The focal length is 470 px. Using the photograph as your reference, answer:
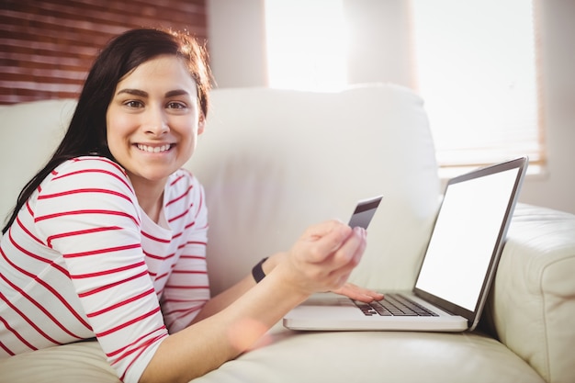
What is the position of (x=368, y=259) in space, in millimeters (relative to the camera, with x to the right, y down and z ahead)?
(194, 163, 1134)

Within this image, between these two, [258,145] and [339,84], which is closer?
[258,145]

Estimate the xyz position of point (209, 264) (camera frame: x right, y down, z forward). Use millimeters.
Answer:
(-197, 187, 1206)

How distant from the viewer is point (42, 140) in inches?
48.3

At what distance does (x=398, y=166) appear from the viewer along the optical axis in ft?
3.86

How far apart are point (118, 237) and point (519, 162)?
0.67 metres

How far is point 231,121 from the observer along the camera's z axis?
1237mm

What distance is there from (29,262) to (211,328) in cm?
38

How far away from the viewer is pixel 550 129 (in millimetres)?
2604

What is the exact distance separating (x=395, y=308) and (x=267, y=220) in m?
0.41

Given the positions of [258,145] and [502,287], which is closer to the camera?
[502,287]

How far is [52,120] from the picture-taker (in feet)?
4.15

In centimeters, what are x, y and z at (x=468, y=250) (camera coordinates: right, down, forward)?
(34, 11, 88)

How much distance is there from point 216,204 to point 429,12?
2188mm

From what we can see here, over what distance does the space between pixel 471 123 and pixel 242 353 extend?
7.86 ft

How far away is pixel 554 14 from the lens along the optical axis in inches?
101

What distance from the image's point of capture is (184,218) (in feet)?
3.52

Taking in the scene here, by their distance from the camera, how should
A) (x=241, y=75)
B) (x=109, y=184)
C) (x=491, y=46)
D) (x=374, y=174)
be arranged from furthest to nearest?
(x=241, y=75) > (x=491, y=46) > (x=374, y=174) > (x=109, y=184)

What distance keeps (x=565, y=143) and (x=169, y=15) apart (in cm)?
248

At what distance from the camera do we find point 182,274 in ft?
3.66

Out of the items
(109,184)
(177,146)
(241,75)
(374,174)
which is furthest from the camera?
(241,75)

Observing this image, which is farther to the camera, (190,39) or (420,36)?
(420,36)

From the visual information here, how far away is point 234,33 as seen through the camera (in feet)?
10.7
